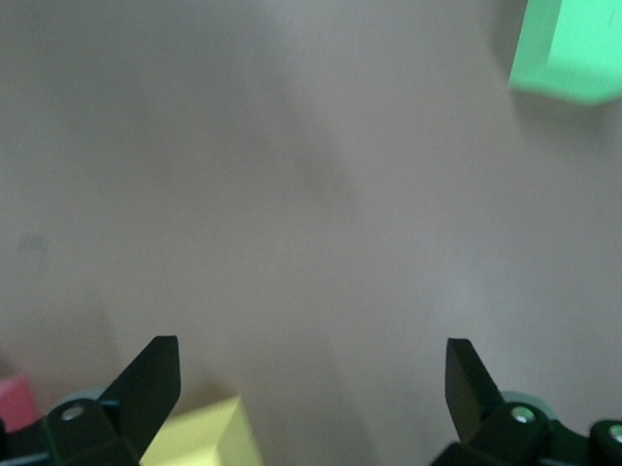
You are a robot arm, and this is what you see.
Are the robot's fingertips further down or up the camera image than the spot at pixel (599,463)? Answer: up
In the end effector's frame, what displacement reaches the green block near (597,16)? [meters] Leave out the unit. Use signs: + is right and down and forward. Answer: [0.151, -0.151, 0.094]
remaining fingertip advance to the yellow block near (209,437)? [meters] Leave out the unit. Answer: 0.095
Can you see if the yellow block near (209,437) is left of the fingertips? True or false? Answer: true
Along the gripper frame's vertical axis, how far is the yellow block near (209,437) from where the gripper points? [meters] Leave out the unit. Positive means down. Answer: 0.093
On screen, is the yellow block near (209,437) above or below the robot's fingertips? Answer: below
